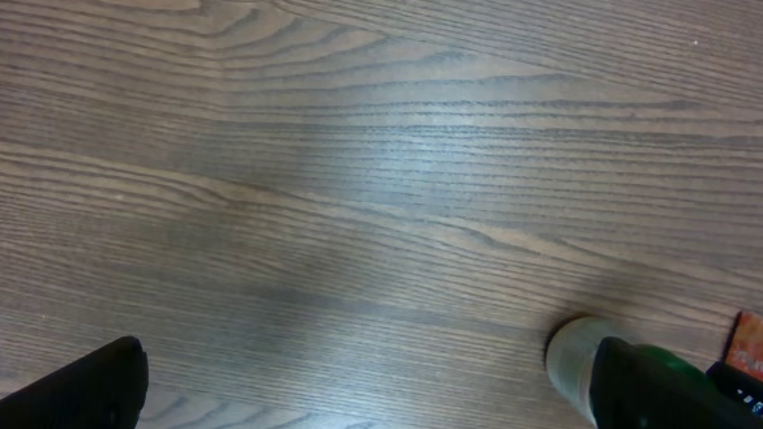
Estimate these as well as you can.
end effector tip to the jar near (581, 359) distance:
4.7 cm
